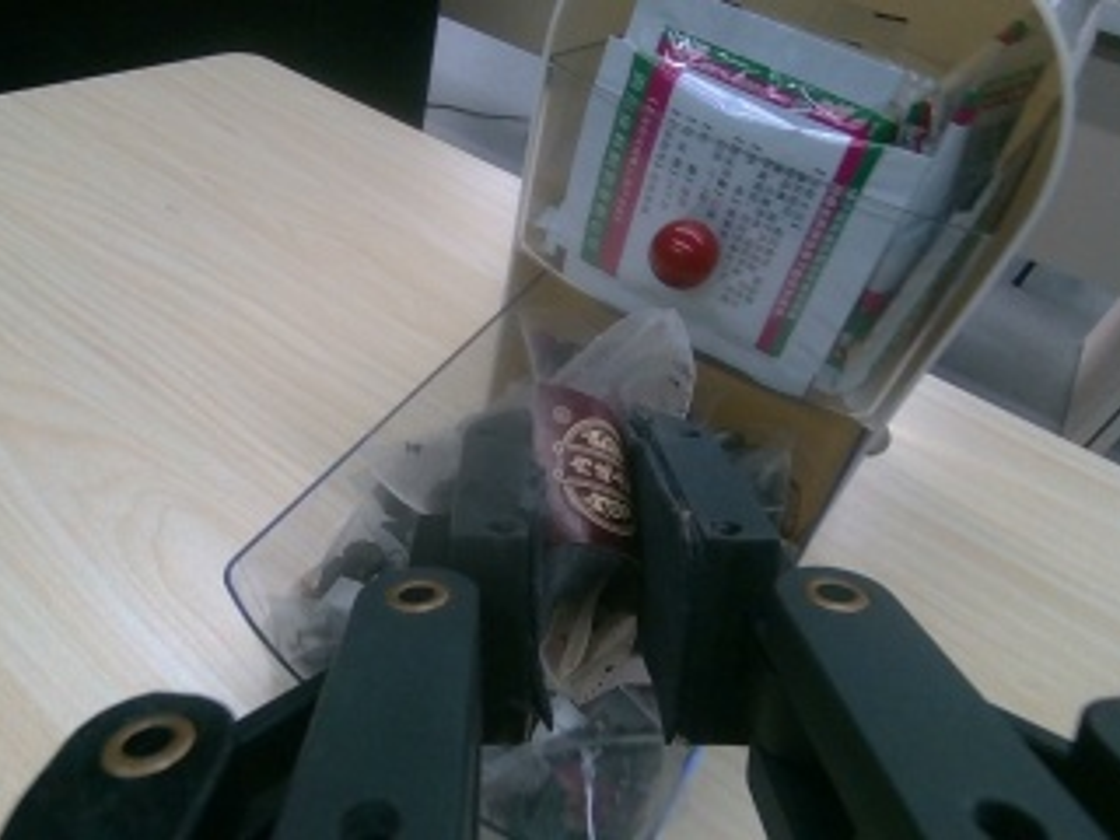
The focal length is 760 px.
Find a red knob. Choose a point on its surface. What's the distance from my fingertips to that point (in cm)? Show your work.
Where the fingertips would meet: pixel (569, 464), depth ≈ 11.2 cm
Red knob: pixel (680, 253), depth ≈ 19.1 cm
Ahead = object depth − fingertip depth = 19.1 − 11.2 = 7.9 cm
Right of the fingertips ≈ 3.4 cm
Down from the fingertips ≈ -4.8 cm
Distance = √(ahead² + right² + down²) = √(7.9² + 3.4² + (-4.8)²) = 9.8 cm
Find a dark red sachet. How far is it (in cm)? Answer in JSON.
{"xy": [586, 470], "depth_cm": 10.0}
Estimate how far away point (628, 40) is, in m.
0.193
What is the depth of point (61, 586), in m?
0.250
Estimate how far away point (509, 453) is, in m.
0.095
